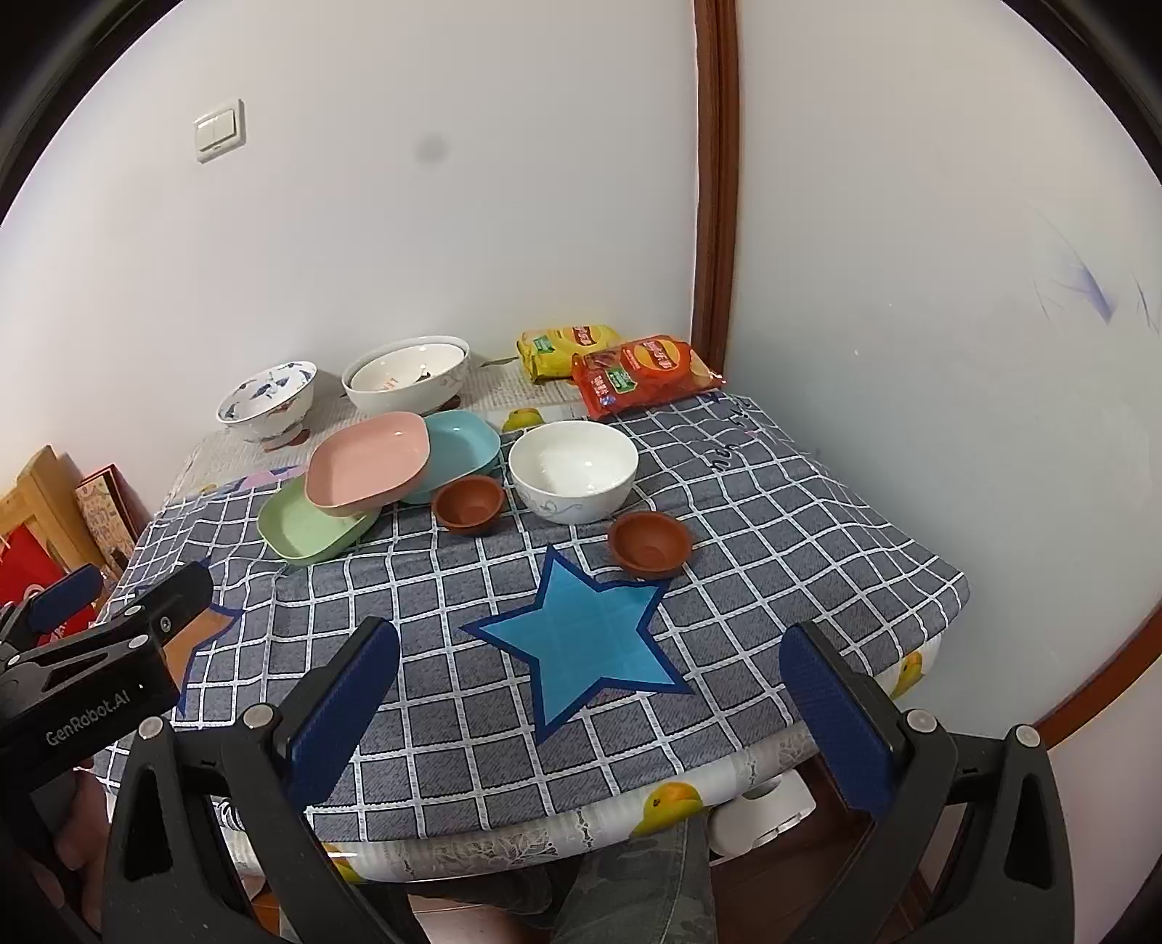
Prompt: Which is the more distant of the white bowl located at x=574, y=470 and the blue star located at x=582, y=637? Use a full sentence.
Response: Of the two, the white bowl located at x=574, y=470 and the blue star located at x=582, y=637, the farther is the white bowl.

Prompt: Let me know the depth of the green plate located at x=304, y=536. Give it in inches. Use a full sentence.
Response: The distance between the lens and the green plate located at x=304, y=536 is 16.3 inches.

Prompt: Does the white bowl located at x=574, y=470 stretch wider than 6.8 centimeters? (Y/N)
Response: Y

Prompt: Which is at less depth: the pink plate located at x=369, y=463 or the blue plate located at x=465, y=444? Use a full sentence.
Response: In the comparison between the pink plate located at x=369, y=463 and the blue plate located at x=465, y=444, the closer to the camera is the pink plate.

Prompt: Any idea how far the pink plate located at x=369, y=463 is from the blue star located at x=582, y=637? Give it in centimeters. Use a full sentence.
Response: From the pink plate located at x=369, y=463 to the blue star located at x=582, y=637 it is 30.5 centimeters.

